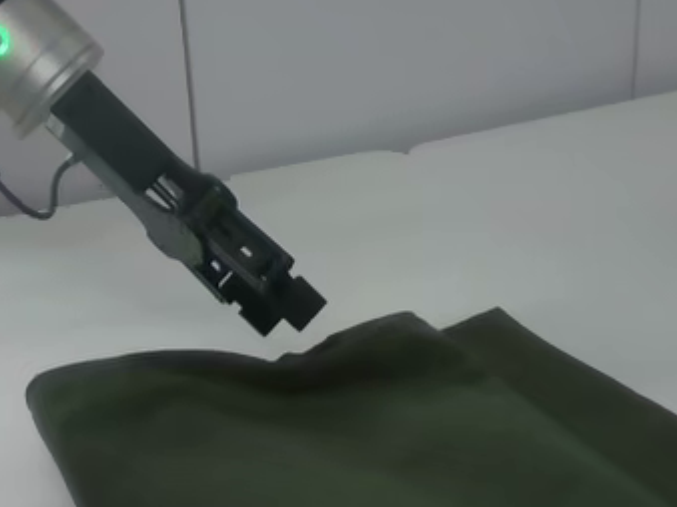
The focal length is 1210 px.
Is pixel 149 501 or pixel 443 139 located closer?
pixel 149 501

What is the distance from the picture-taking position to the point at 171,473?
501 millimetres

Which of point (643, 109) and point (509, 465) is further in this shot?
point (643, 109)

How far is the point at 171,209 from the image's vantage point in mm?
520

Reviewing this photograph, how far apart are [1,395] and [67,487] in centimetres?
10.2

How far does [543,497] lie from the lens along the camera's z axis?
0.489m

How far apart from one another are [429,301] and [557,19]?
0.396 m

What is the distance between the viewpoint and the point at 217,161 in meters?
0.918

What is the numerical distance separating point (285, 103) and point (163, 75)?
99mm

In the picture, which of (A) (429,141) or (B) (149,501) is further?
(A) (429,141)

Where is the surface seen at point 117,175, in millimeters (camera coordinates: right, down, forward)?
(-95, -34, 518)

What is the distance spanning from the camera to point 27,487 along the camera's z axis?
1.678 feet

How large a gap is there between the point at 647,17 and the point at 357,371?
1.846ft

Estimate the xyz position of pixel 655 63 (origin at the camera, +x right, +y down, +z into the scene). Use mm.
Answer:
(261, -157, 1041)

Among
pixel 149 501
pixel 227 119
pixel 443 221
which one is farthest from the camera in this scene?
pixel 227 119

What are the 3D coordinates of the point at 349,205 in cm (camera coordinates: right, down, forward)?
(0.7, -3.3, 82.9)

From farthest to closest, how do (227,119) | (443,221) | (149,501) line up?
(227,119) > (443,221) > (149,501)

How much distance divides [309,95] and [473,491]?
494 mm

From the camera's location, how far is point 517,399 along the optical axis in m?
0.557

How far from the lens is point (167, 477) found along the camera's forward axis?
1.635 ft

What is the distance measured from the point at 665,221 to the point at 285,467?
1.191 ft

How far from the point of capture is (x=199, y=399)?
1.816 ft

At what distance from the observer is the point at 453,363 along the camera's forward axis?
1.930 feet
